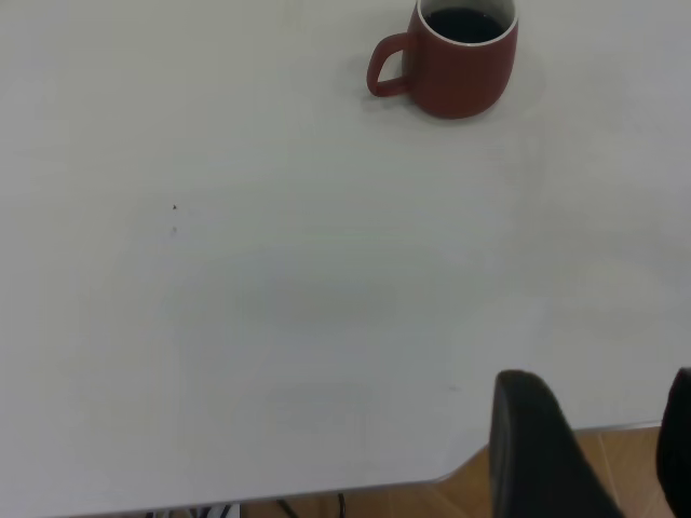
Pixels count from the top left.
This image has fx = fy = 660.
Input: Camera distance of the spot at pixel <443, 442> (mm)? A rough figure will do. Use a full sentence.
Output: The depth of the spot at pixel <443, 442> is 470 millimeters.
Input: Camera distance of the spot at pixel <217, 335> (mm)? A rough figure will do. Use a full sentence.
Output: The depth of the spot at pixel <217, 335> is 508 millimeters.
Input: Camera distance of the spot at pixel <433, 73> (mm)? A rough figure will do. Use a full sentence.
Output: The depth of the spot at pixel <433, 73> is 540 millimeters.
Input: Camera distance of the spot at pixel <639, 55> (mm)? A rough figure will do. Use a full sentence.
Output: The depth of the spot at pixel <639, 55> is 623 millimeters.
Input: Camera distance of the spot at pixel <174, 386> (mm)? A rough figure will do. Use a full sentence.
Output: The depth of the spot at pixel <174, 386> is 491 millimeters.
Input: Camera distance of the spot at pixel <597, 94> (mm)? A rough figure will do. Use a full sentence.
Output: The depth of the spot at pixel <597, 94> is 604 millimeters.
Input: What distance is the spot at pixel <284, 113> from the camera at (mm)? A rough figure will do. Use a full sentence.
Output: In camera coordinates, the spot at pixel <284, 113> has a depth of 600 millimeters.
